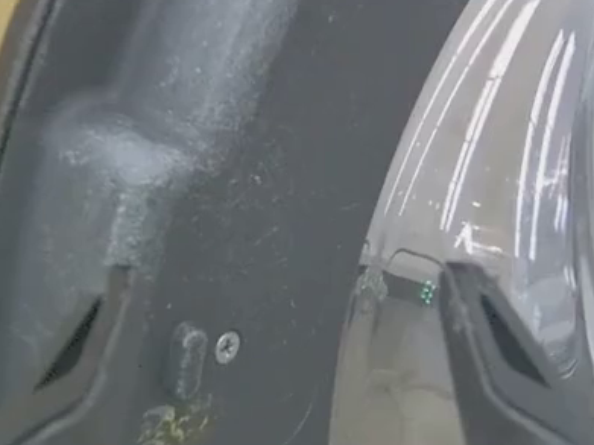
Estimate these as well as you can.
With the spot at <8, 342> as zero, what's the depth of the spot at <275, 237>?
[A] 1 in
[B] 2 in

A

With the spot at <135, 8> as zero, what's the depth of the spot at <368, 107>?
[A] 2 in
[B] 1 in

B

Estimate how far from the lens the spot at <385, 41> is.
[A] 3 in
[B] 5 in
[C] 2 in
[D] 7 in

D

